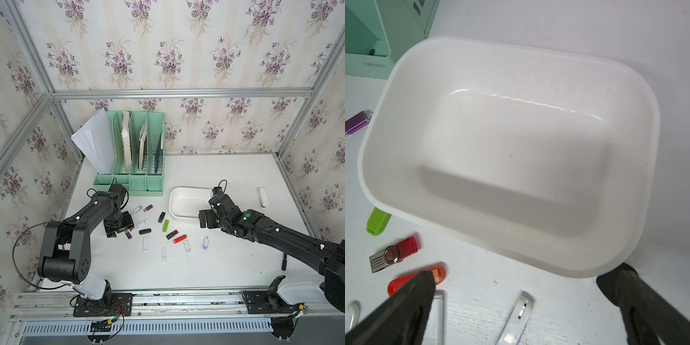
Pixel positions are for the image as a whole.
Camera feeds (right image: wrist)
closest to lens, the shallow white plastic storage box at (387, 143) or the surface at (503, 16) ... shallow white plastic storage box at (387, 143)
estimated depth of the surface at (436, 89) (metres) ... 0.237
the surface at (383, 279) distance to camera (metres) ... 0.214
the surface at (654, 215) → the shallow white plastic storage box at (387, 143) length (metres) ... 0.277
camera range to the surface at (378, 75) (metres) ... 0.264
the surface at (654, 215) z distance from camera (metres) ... 0.189
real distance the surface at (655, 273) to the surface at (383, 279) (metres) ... 0.279
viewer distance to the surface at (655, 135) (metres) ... 0.144
